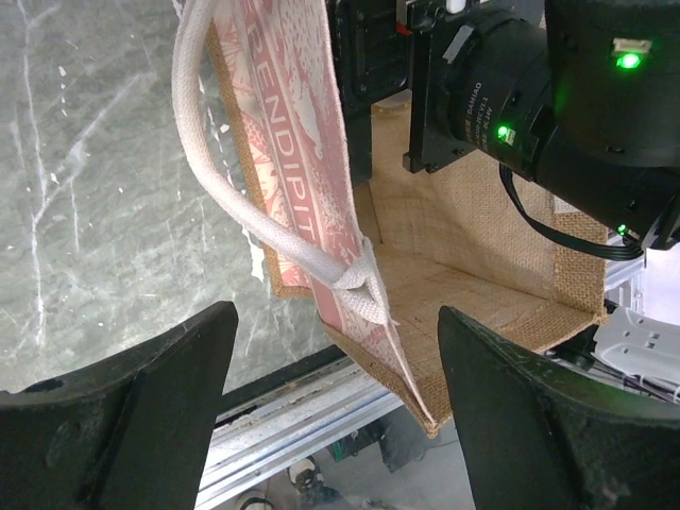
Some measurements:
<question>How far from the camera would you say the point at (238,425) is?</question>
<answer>About 44.6cm</answer>
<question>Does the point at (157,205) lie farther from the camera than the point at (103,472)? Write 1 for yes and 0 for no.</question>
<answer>1</answer>
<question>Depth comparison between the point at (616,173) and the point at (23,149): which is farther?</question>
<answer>The point at (23,149)</answer>
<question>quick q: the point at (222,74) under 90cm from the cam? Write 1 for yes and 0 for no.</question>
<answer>1</answer>
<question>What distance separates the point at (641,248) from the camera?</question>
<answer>About 15.7cm</answer>
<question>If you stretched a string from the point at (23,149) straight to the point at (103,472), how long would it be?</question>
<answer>About 34.6cm</answer>
